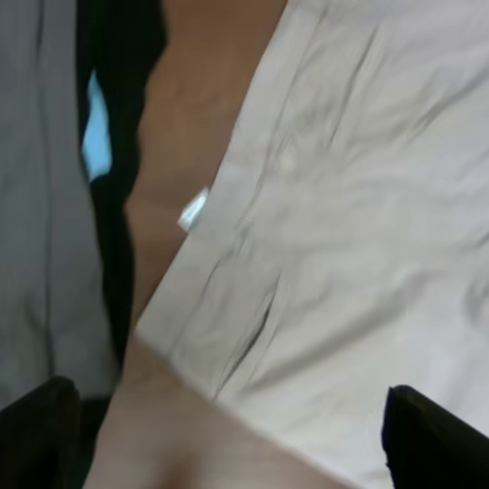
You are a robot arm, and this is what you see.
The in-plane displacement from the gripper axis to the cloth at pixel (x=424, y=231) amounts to 19.2 centimetres right and 11.0 centimetres down.
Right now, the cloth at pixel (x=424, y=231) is 40.2 centimetres from the gripper tips.
